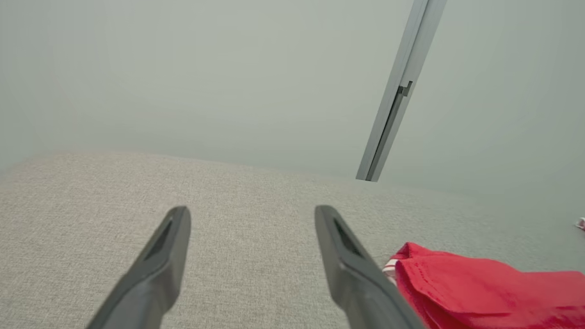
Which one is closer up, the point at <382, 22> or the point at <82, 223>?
The point at <82, 223>
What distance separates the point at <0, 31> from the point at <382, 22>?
0.772 m
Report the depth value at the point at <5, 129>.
0.637 m
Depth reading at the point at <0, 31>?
0.547 m
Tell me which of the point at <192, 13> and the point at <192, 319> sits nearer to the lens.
The point at <192, 319>
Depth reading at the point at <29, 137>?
0.657 m
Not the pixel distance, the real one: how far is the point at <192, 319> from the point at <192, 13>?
0.587 m
